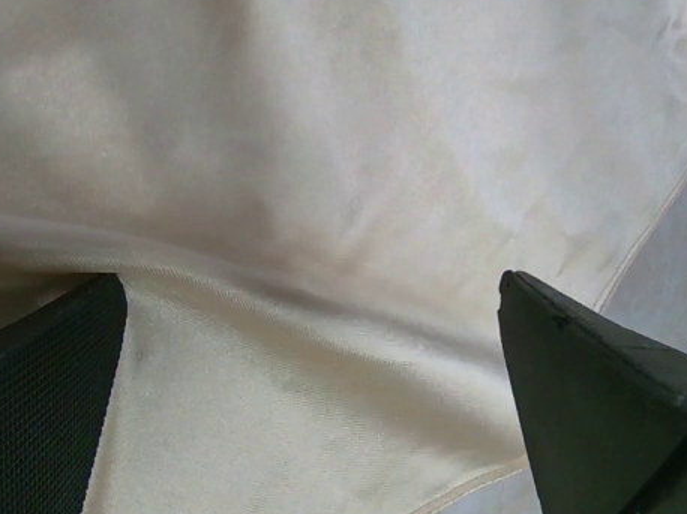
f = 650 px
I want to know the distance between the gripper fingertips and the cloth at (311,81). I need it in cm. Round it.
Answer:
About 6 centimetres from the cloth.
